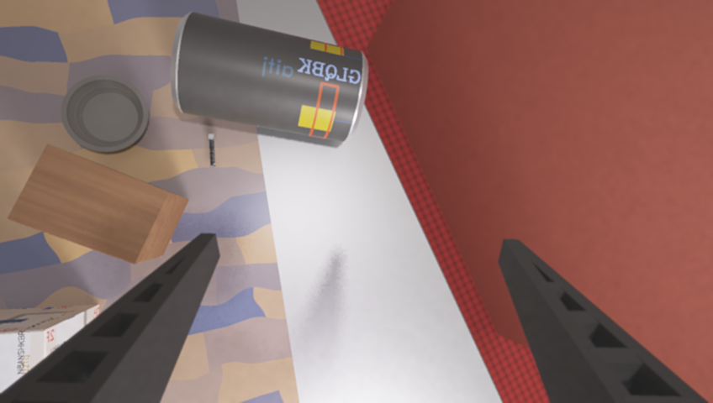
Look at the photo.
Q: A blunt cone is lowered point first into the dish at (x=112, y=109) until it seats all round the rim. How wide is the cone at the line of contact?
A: about 5cm
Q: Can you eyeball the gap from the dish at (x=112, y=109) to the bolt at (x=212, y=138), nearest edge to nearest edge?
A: about 4cm
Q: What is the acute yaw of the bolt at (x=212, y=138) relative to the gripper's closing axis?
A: about 85°
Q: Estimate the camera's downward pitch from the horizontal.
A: about 76°
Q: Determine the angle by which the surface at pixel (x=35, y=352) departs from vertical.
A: about 90°
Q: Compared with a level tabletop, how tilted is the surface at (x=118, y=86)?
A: about 57°
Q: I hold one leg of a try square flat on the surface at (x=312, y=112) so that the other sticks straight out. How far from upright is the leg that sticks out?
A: about 46°
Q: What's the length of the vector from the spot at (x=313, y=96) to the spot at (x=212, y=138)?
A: about 9cm
